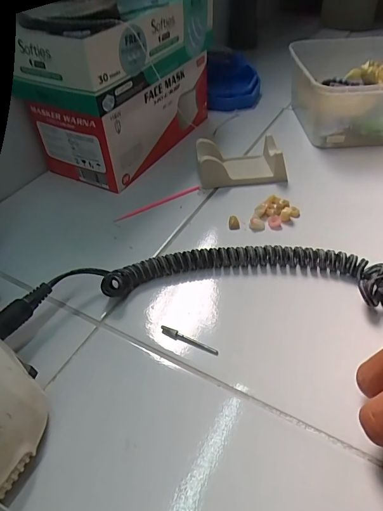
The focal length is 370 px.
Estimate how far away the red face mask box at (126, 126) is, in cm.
42.2
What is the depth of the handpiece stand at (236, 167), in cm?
38.2
